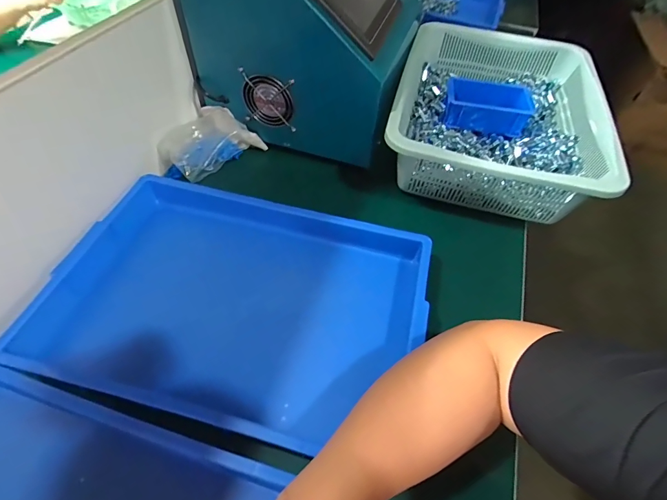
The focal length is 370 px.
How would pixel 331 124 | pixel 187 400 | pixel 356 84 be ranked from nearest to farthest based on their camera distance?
pixel 187 400, pixel 356 84, pixel 331 124

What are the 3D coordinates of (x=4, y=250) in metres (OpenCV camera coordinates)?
(-0.378, 0.001, 0.424)

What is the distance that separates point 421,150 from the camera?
19.21 inches

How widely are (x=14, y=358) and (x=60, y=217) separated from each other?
0.629 ft

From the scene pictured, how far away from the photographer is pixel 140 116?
1.792ft

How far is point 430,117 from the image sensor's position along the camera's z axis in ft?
2.259

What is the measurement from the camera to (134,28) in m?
0.496

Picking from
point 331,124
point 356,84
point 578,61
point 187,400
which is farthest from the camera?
point 578,61

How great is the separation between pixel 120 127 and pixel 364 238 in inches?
15.10

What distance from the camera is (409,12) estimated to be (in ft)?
2.057

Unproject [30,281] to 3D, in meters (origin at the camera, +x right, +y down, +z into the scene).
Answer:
(-0.372, 0.038, 0.453)

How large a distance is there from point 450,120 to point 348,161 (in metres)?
0.217

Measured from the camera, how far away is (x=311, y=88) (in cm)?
56.2

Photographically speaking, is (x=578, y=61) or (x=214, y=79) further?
(x=578, y=61)

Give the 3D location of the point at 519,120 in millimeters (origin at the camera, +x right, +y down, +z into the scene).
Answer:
(327, -228, 649)

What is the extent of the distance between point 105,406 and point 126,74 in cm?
43.1

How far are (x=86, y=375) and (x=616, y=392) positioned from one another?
46.3 centimetres

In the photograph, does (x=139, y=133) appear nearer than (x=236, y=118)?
Yes

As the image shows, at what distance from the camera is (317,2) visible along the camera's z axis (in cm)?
46.1

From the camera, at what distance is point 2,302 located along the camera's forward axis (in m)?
0.423

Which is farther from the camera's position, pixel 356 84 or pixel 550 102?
pixel 550 102

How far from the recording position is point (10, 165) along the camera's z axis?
429 millimetres

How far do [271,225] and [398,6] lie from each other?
1.350ft
